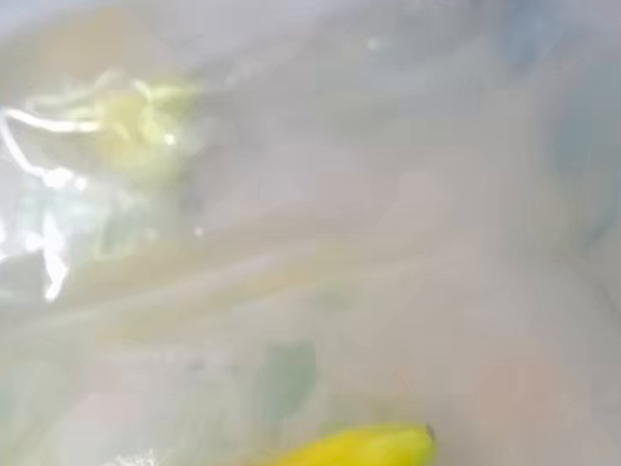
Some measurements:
The surface at (x=601, y=354): less than 0.4 metres from camera? -> Yep.
Distance of the surface at (x=409, y=269) from the lens? Measure in m. -> 0.344
Please report the distance between the lens and the surface at (x=530, y=266). Measure in m. -> 0.351
The surface at (x=601, y=354) and the surface at (x=344, y=375): distance? Measure in m. -> 0.142
